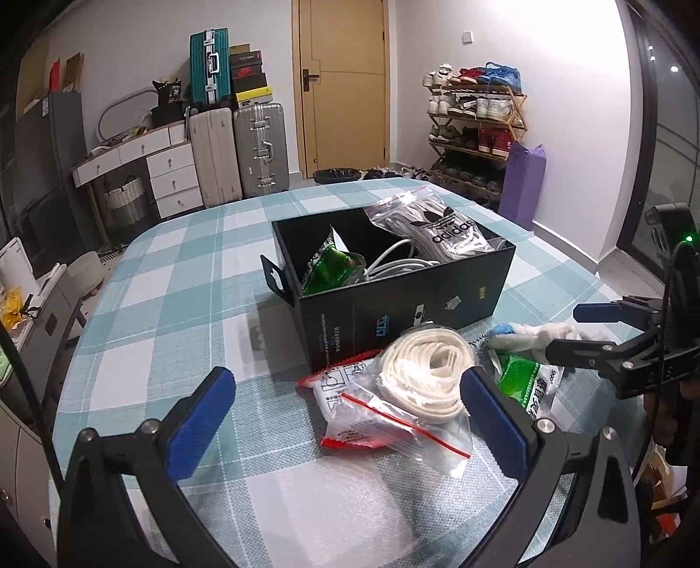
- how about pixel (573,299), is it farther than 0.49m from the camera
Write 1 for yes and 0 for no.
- 0
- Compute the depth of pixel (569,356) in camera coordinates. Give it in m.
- 0.131m
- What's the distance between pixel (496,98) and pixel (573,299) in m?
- 1.470m
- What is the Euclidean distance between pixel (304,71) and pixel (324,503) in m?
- 2.582m
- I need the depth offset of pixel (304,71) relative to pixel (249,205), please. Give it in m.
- 1.210m
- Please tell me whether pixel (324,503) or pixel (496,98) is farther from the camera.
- Pixel (496,98)
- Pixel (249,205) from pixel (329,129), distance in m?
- 2.093m
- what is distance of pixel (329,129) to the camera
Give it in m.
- 2.136m
